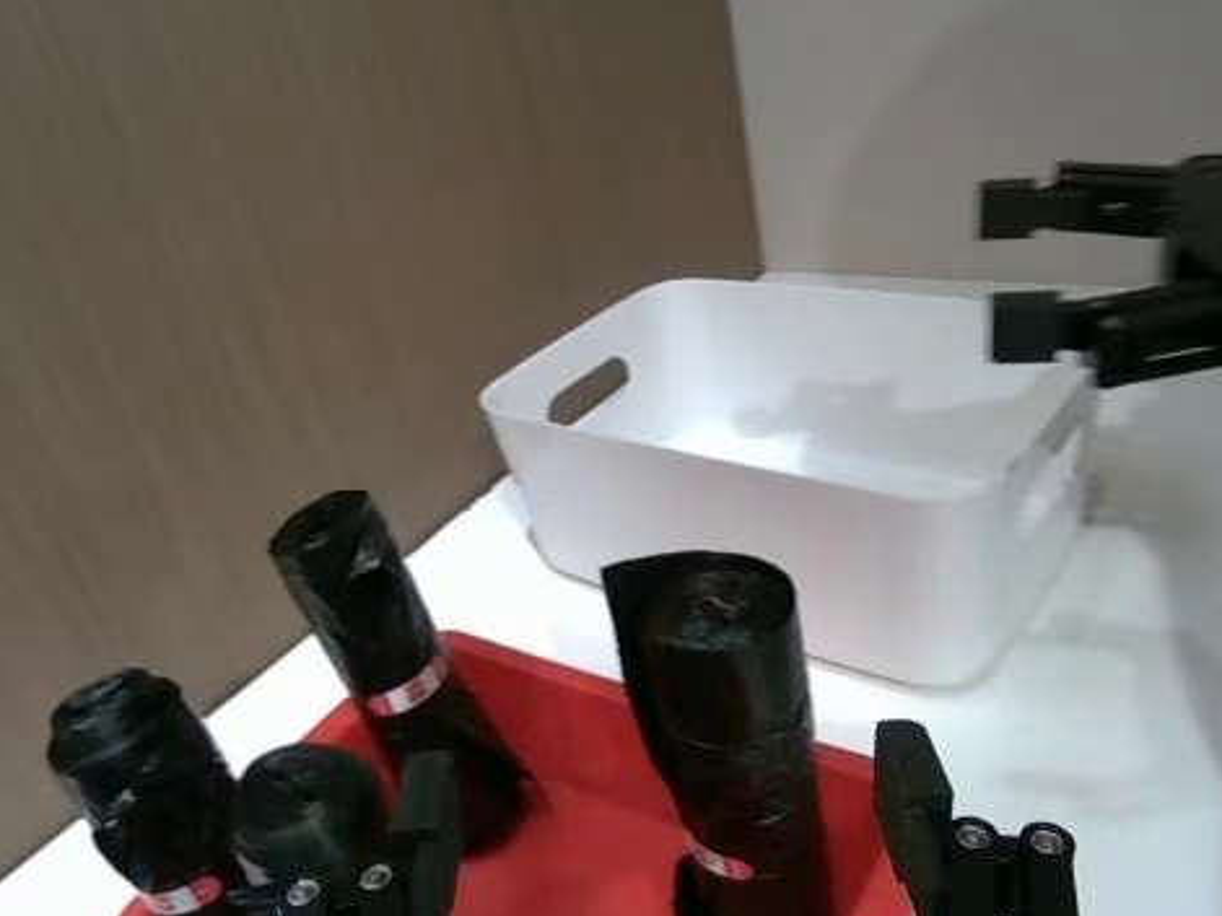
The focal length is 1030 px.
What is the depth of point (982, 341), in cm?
59.6
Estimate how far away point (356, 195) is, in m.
0.598
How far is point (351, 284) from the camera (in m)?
0.603
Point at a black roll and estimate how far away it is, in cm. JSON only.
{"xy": [704, 618], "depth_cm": 29.3}
